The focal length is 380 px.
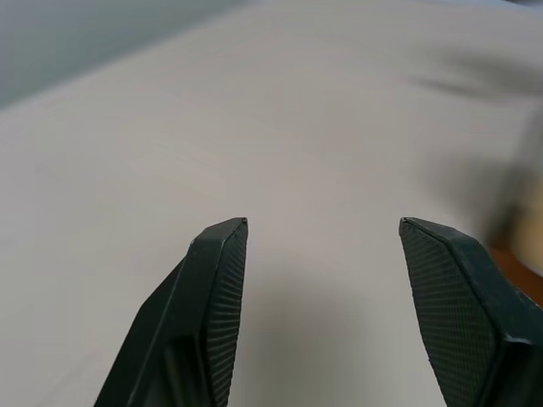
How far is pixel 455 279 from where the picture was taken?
0.224 ft

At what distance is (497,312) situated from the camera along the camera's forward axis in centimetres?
5.9

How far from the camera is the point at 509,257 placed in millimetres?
233

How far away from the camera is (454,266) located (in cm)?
6.9

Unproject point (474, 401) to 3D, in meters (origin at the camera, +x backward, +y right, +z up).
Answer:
(-0.063, 0.034, -0.034)

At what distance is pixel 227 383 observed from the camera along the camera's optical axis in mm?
74

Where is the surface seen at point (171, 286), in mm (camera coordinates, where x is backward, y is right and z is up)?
(-71, -18, -15)

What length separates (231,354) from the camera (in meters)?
0.08

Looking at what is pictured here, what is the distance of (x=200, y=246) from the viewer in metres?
0.08

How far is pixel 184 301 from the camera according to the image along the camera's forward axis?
0.07 metres

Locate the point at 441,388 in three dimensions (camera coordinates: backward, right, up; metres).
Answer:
(-0.076, 0.034, -0.038)

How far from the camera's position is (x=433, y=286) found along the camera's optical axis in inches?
3.11
